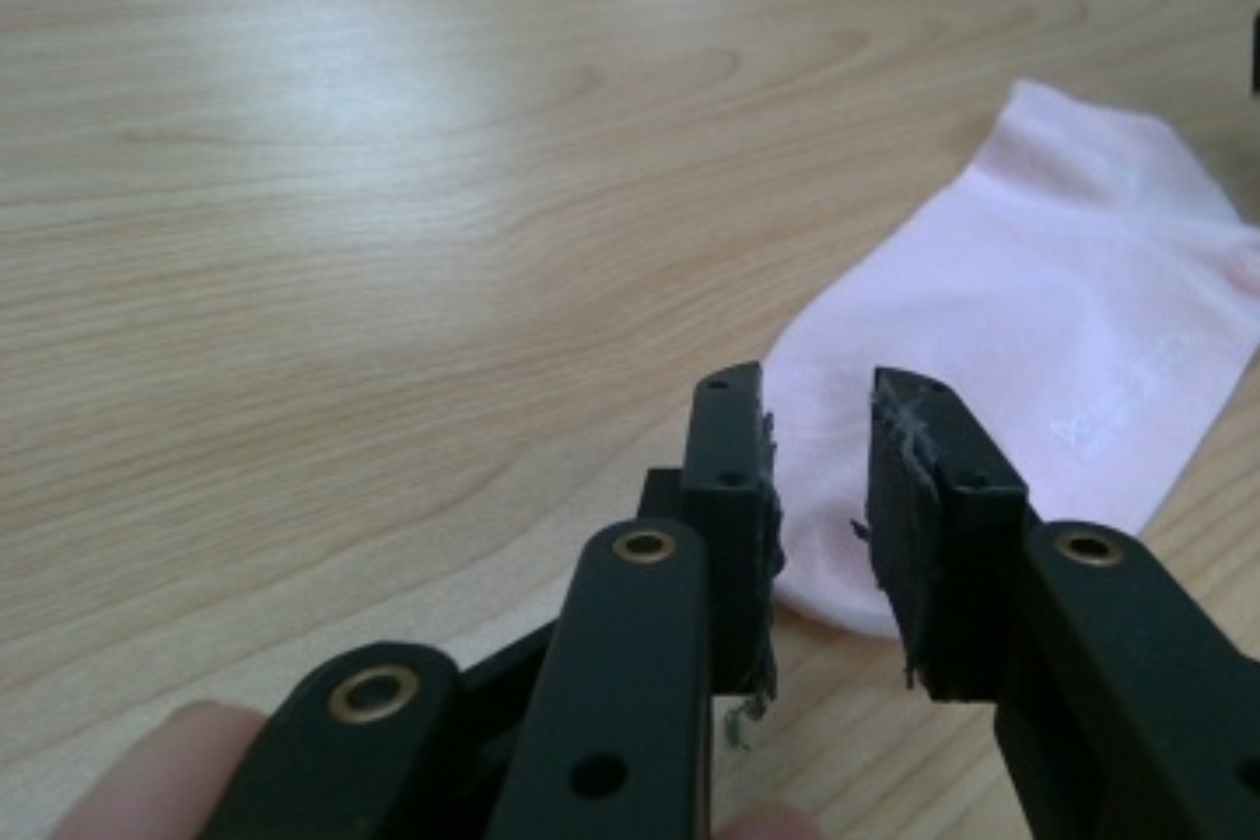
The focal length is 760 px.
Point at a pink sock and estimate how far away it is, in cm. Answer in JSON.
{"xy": [1079, 288], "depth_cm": 17.6}
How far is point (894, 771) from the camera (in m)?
0.11
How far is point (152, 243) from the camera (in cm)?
12.8
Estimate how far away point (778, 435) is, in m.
0.13
